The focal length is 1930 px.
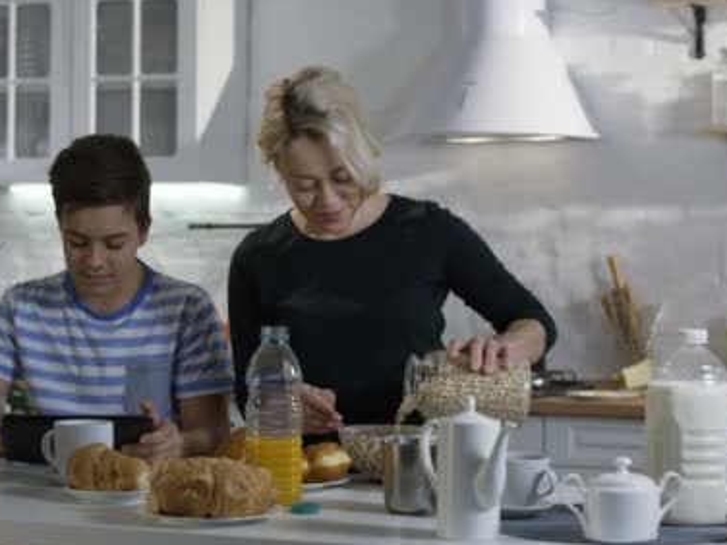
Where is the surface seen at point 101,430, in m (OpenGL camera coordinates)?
(-0.39, -0.23, -2.86)

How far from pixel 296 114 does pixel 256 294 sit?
0.39 m

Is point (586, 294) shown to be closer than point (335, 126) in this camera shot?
No

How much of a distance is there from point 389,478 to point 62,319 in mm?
718

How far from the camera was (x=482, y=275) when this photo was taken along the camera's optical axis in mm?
3501

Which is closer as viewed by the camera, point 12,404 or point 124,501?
point 124,501

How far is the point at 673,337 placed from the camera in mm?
5473

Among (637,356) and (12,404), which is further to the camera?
(637,356)

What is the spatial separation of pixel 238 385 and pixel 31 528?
0.90 meters

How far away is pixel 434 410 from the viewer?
286cm

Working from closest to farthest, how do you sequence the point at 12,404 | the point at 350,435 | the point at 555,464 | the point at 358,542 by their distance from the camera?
the point at 358,542
the point at 350,435
the point at 12,404
the point at 555,464

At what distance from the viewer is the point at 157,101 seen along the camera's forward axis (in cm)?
586

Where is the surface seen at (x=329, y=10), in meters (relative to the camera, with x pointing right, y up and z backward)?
(-0.10, 0.80, -5.91)

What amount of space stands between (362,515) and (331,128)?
0.83 m

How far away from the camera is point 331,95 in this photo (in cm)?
330

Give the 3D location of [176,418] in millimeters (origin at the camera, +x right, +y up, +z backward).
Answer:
(-310, -242, -3199)

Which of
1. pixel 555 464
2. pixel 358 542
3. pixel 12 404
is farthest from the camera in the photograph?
pixel 555 464

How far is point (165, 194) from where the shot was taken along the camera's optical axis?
6101mm

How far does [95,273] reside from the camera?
10.0 ft

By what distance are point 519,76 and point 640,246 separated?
2.02 feet

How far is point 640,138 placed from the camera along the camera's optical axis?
5573mm

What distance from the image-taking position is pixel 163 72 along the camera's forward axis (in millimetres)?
5828

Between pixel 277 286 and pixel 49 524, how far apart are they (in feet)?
3.27
